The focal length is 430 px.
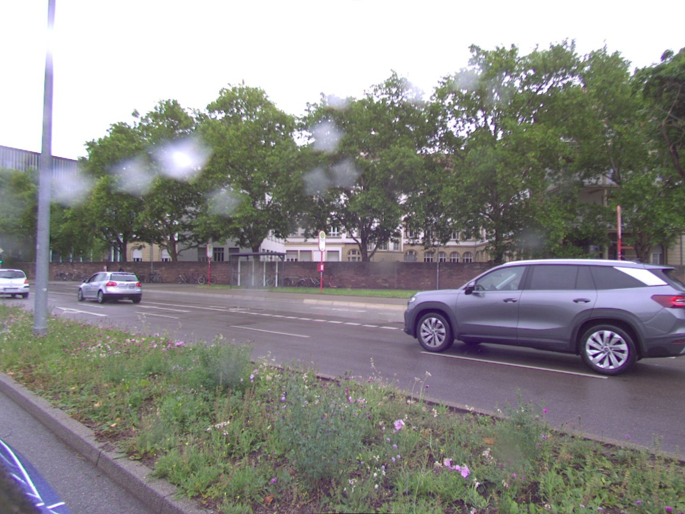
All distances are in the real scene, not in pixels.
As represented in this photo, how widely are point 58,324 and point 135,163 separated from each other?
34.2 meters

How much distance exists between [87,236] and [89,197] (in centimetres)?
597

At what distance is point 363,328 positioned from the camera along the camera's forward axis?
12.0 metres

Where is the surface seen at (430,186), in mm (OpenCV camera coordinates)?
(6555, -5095, 31432)

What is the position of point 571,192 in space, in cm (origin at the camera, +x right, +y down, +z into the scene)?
(2101, -572, 3838)

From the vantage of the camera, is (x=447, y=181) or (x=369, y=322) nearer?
(x=369, y=322)

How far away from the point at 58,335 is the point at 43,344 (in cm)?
115

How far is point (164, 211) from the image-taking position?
39063 millimetres

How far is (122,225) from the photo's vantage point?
139ft

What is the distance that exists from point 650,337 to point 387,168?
2642 centimetres

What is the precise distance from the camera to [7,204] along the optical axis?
62.1 meters

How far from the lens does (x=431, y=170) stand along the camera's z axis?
3588 cm

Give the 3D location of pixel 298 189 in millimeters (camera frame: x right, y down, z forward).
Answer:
(-3684, -5605, 36466)

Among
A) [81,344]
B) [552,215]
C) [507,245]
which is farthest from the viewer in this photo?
[507,245]

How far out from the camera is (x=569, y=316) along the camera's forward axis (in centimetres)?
618

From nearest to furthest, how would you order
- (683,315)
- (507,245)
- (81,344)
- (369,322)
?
(683,315) → (81,344) → (369,322) → (507,245)

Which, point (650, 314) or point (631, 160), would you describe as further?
point (631, 160)

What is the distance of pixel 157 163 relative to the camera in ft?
136

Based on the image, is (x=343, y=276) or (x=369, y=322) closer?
(x=369, y=322)

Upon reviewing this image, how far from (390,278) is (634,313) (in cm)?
3045

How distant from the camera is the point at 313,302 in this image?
20.8m

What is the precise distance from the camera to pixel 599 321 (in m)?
5.88

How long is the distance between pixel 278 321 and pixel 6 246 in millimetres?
62176
